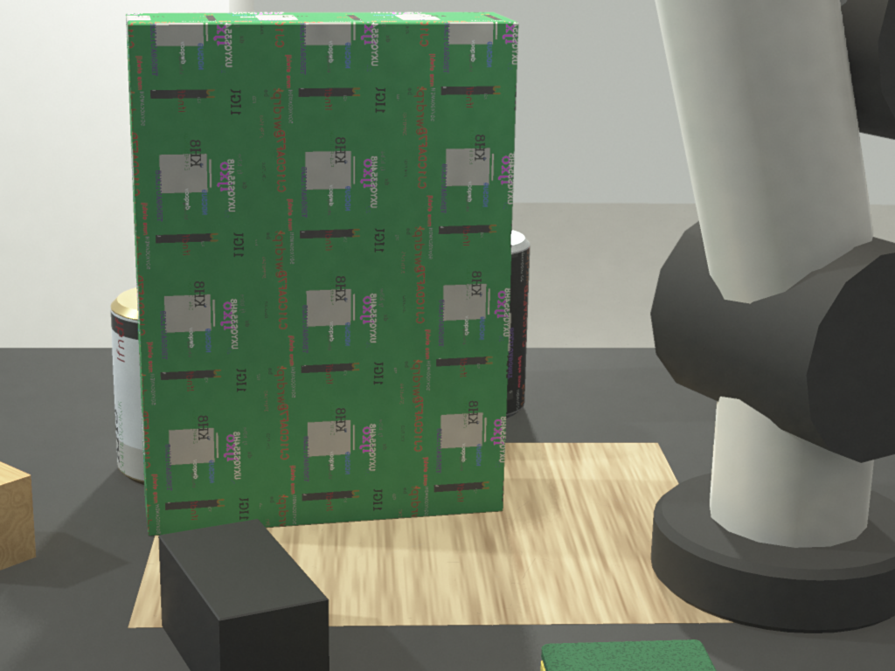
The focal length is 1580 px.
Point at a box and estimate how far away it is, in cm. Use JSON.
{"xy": [322, 263], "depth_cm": 85.5}
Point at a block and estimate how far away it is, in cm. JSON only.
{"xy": [240, 602], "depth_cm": 69.7}
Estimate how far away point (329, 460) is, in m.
0.890
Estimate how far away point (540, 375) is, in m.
1.168
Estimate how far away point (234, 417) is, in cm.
87.0
